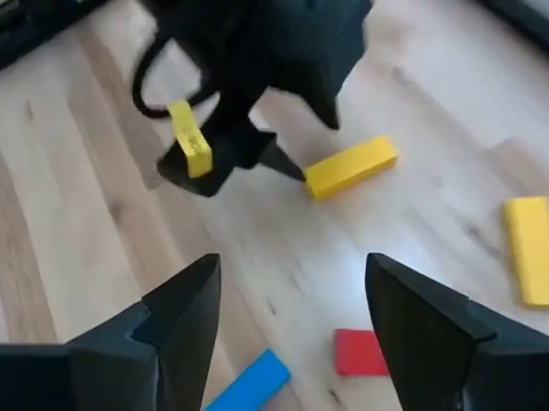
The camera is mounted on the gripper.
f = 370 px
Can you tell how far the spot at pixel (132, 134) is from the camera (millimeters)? Close to 388 mm.
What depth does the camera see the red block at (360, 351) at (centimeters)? The depth is 25.8 cm.
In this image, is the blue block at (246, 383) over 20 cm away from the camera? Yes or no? Yes
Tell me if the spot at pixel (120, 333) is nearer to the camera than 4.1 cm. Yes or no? No
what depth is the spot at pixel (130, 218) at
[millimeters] Depth: 350 mm.
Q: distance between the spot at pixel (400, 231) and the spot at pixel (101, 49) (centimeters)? It comes to 40.8 cm.
